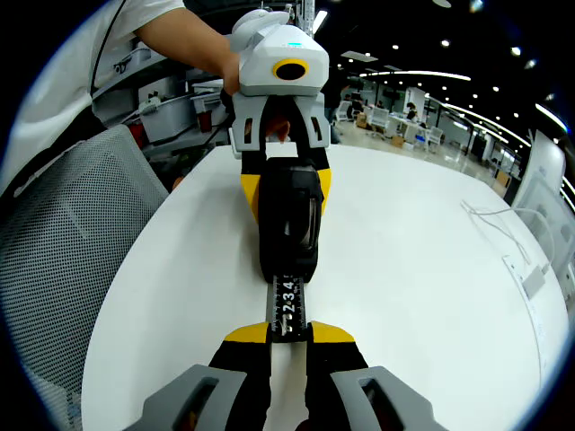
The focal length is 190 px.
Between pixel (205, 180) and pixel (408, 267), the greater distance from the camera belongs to pixel (205, 180).
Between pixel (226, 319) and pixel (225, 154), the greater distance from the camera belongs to pixel (225, 154).
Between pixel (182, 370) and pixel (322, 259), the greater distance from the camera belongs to pixel (322, 259).
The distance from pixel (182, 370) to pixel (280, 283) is 107 mm.
